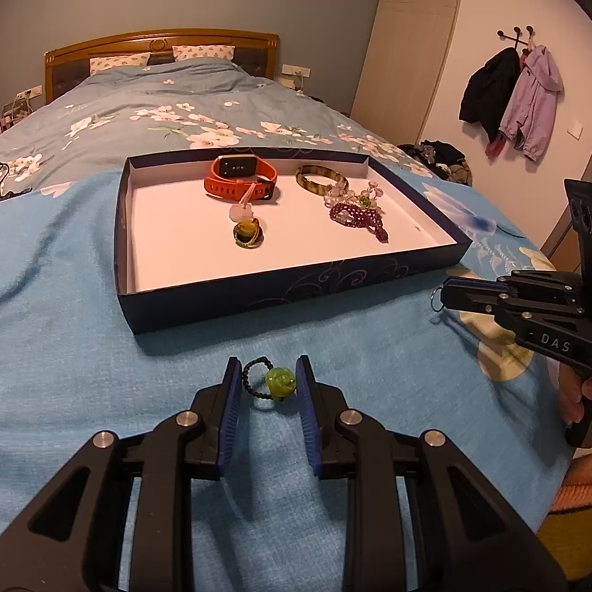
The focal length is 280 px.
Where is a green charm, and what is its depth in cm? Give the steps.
Location: (280, 379)
Opposite edges: (275, 367), (287, 396)
Apparent size = sqrt((287 - 275)^2 + (396 - 367)^2) = 31 px
Real size ≈ 1.4 cm
Distance = focal length * real size / apparent size = 280 * 1.4 / 31 = 12.6 cm
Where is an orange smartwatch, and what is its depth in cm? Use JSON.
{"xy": [235, 181], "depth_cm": 23.1}
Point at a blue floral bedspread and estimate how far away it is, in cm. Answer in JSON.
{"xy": [42, 364], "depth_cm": 11.4}
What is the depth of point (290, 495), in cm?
9.9
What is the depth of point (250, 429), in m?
0.118
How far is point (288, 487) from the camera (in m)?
0.101
